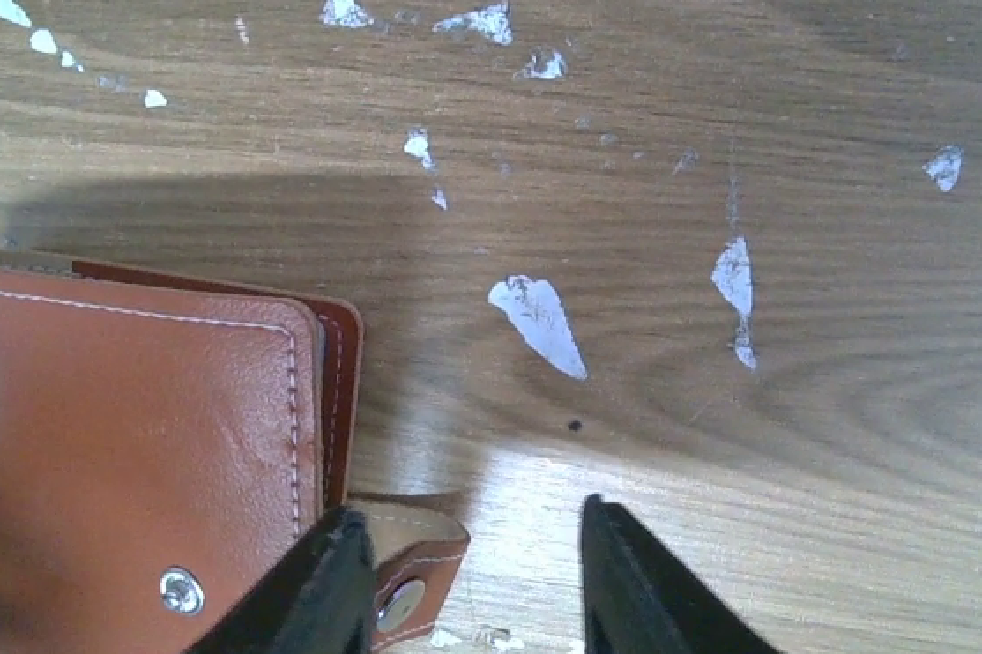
### Which sideways direction should the gripper take to stay clear of the metal snap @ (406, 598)?
Right

### In the wrist camera image, does the metal snap need to be moved right or left to be at the card holder @ (159, 418)?
Left

### For the metal snap to reach the card holder @ (159, 418), which vertical direction in the image does it need to move?
Up

### If the gripper were moved 40 millimetres forward, would its fingertips pass beyond the card holder @ (159, 418)?
Yes

